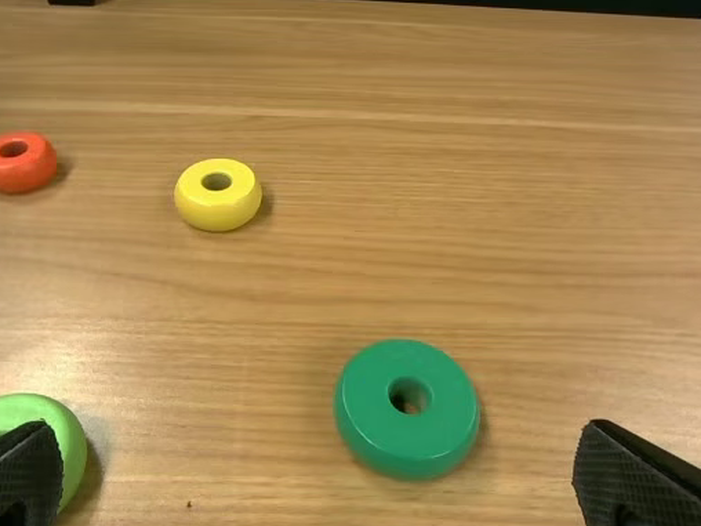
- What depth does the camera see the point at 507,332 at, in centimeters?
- roughly 26.6 centimeters
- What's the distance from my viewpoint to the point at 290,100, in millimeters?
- roughly 401 millimeters
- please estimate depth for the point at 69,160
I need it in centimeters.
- roughly 32.9 centimeters
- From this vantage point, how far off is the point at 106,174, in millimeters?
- roughly 322 millimeters
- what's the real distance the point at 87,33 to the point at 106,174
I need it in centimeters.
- roughly 21.6 centimeters
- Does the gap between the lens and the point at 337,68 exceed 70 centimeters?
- nope
